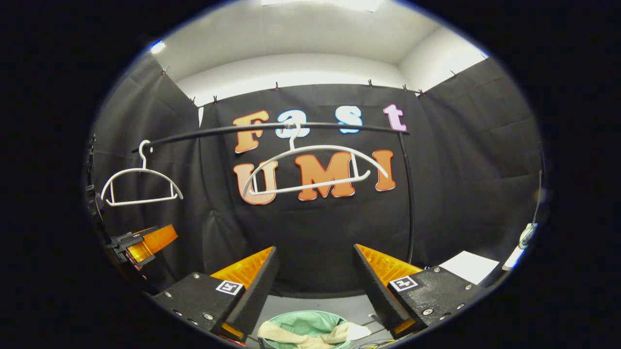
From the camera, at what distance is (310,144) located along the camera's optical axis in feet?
3.500

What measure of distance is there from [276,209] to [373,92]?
1.326 metres

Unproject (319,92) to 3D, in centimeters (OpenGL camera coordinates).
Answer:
(7.0, 79.1, -108.2)

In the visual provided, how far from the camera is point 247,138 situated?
1.036m

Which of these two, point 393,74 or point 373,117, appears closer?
point 373,117

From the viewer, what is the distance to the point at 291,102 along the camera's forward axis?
1077mm

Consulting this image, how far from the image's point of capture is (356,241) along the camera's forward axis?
0.951 meters

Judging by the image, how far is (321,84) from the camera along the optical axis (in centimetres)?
109.3

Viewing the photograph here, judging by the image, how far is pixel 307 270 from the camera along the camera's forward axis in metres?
0.963

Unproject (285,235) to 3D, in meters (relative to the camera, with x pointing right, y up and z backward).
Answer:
(-0.183, -0.455, -1.001)

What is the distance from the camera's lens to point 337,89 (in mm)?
1081

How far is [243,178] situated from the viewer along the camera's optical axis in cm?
104.7

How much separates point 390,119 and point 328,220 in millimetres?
999

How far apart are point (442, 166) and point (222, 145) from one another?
1803mm

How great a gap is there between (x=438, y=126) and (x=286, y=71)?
5.656ft

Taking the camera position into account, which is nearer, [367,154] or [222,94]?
[367,154]

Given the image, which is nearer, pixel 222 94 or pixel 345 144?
pixel 345 144

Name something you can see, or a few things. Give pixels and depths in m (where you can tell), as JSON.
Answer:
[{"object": "grey floor", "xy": [339, 303]}, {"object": "black rail", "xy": [271, 126], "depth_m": 0.394}, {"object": "pale green hamper", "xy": [310, 322]}]
